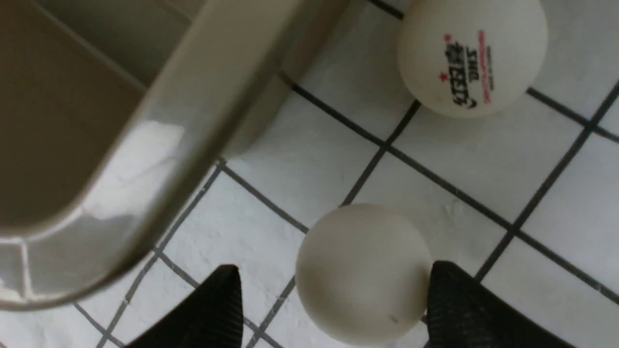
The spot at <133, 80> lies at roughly 17 centimetres from the camera.
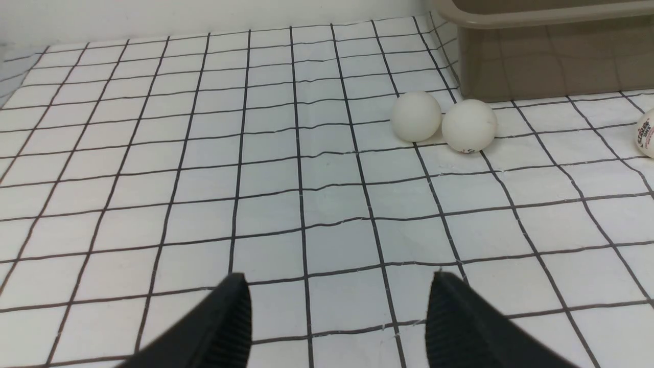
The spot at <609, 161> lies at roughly 35 centimetres from the camera.
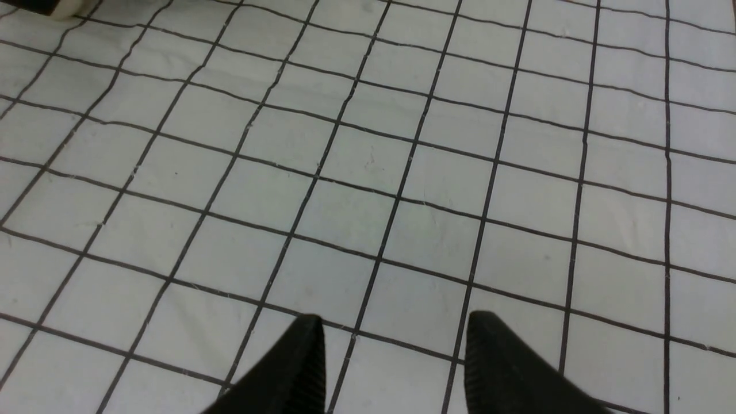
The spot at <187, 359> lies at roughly 24 centimetres from the camera.
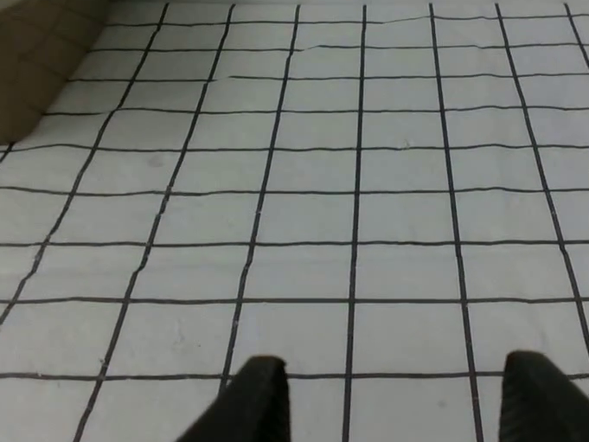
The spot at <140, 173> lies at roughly 43 centimetres from the camera.
